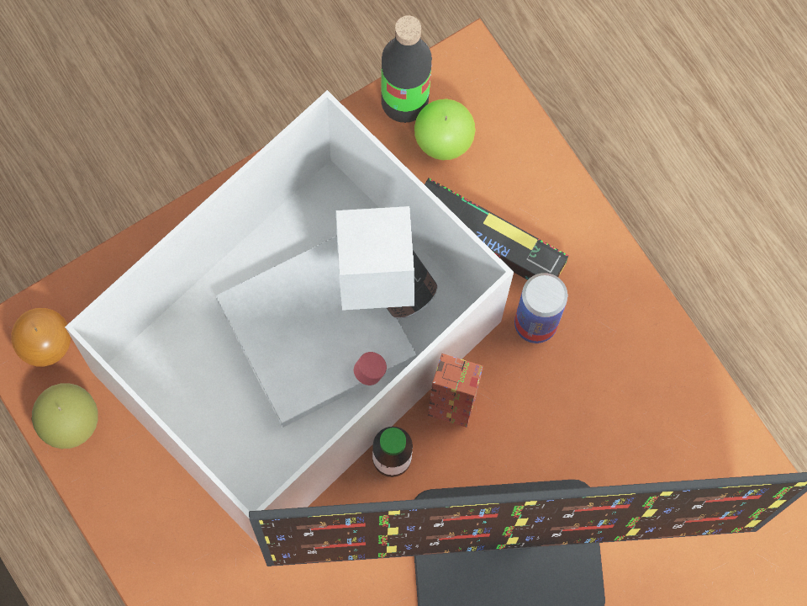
Question: If I drew a straight line from the box at x=454, y=390 to the cylinder at x=370, y=368, how long would it be?
[A] 0.16 m
[B] 0.09 m
[C] 0.28 m
Answer: A

Question: Check whether the distance from the camera to the cylinder at x=370, y=368 is below 5.1 m.
[A] No
[B] Yes
Answer: B

Question: What's the z-distance of the box at x=454, y=390 from the camera?
[A] 1.15 m
[B] 2.21 m
Answer: B

Question: Estimate depth: the spot at pixel x=647, y=525.
[A] 10.98 m
[B] 6.37 m
[C] 2.14 m
[D] 3.69 m
Answer: C

